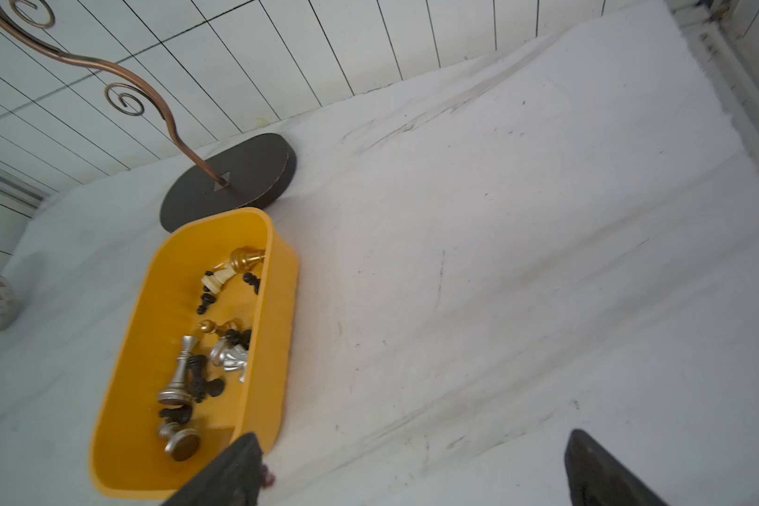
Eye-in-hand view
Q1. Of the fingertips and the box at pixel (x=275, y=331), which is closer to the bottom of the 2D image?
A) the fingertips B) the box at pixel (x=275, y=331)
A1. A

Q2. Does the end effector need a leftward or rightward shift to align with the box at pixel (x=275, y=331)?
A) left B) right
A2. A

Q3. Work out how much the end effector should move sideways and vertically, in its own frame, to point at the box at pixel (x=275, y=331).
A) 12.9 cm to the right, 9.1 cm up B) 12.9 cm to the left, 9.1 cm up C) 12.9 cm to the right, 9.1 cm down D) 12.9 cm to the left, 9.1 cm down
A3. D

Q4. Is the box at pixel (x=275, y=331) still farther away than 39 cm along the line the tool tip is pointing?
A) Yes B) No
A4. B

